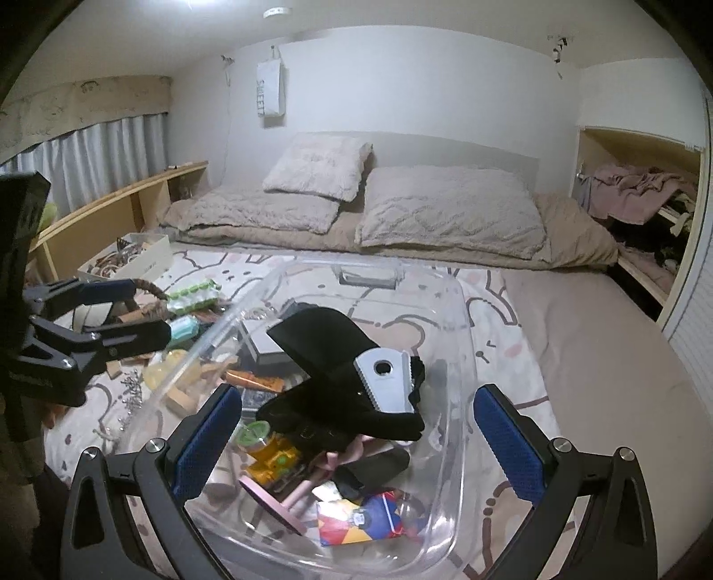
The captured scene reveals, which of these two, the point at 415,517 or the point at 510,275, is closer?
the point at 415,517

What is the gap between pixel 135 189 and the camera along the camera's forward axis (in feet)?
2.61

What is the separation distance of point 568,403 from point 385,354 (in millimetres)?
360

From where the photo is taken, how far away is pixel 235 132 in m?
1.12

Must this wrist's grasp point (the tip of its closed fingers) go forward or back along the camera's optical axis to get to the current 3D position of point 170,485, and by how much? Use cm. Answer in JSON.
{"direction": "back", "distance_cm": 7.7}

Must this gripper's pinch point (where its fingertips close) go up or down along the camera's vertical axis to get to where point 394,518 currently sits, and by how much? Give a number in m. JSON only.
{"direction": "down", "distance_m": 0.195}

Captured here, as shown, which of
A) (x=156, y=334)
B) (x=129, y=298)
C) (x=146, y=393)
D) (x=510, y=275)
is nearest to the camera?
(x=156, y=334)

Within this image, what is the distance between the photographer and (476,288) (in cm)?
70.7

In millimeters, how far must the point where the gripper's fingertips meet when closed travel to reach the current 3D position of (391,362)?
303

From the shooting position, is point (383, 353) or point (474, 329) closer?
point (383, 353)

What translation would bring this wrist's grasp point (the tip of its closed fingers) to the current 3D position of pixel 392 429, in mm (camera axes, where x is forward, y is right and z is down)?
(153, 36, 98)

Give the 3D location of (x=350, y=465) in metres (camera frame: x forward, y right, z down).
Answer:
(0.272, -0.009, 0.177)

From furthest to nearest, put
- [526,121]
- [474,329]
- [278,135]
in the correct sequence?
1. [278,135]
2. [526,121]
3. [474,329]

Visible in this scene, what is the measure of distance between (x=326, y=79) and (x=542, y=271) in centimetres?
120.5

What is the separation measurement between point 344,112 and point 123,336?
1.28m

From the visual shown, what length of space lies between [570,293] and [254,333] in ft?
2.85

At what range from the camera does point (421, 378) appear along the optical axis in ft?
1.30

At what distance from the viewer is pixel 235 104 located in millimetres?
1027

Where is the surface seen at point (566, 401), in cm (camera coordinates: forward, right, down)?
(37.6, 37.9, 17.2)

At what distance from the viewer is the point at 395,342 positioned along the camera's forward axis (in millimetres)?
547

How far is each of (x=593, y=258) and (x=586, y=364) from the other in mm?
554

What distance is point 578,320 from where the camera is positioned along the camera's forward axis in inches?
22.26

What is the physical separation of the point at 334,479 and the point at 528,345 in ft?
1.53

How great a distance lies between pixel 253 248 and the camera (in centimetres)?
94.3

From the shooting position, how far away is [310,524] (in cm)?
25.9

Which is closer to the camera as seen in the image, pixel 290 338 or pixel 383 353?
pixel 290 338

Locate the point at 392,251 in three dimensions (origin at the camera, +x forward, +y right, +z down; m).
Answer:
(0.889, 0.111, -0.182)
